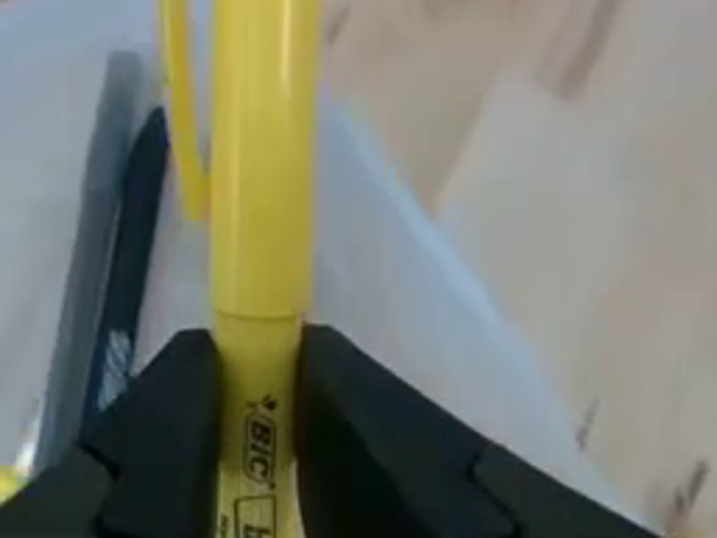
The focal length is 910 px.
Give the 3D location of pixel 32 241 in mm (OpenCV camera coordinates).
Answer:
(-82, -7, 217)

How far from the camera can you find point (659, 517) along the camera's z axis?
0.742 feet

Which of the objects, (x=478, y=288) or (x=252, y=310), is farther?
(x=478, y=288)

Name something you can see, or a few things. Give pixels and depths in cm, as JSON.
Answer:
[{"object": "yellow highlighter", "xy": [258, 43], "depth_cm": 8.5}, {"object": "dark pen", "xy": [118, 238], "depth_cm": 20.7}]

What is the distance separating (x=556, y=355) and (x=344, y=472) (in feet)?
0.51

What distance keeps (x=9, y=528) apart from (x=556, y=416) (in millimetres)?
183

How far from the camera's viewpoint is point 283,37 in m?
0.09

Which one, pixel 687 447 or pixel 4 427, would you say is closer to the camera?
pixel 4 427

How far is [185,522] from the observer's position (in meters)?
0.06

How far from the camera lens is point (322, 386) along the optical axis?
0.297ft

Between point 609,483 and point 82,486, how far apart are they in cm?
18.1

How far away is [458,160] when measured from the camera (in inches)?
9.49

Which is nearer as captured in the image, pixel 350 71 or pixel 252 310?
pixel 252 310

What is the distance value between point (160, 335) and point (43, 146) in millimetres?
58

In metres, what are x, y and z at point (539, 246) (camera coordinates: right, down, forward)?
(0.043, -0.006, 0.238)

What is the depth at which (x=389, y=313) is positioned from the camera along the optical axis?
0.745 feet

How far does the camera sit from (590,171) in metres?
0.24

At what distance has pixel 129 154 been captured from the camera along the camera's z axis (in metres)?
0.22
